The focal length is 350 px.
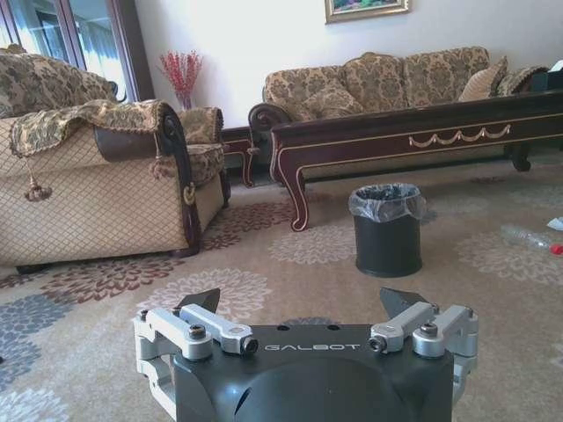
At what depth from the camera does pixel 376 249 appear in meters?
1.136

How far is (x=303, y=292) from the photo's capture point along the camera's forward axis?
3.685 feet

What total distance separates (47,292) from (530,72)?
3260mm

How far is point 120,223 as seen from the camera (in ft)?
4.875

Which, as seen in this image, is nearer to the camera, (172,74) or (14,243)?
(14,243)

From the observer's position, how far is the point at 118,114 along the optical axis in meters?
1.256

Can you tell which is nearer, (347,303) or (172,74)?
(347,303)

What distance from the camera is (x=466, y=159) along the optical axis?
274.5cm

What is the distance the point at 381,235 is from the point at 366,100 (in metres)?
2.419

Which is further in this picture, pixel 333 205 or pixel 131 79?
pixel 131 79

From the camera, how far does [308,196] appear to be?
2389 millimetres

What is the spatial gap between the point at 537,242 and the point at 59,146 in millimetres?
1726

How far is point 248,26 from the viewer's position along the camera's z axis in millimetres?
3354

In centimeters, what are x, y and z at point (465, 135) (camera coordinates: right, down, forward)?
(83.3, -36.8, 157.8)

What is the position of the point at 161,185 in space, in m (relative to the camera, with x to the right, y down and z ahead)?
(-0.513, -0.127, 1.459)

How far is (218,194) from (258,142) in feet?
3.258

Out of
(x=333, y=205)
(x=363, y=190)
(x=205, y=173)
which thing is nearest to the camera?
(x=363, y=190)

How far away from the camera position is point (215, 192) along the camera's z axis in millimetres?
2071

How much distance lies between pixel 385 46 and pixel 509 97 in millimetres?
2209

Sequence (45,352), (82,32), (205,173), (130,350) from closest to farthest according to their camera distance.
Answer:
(130,350), (45,352), (205,173), (82,32)

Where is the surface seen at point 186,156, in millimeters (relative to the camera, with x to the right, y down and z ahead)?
(-429, -266, 1530)

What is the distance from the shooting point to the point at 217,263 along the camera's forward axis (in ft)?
4.747

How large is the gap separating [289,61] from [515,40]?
2180 mm
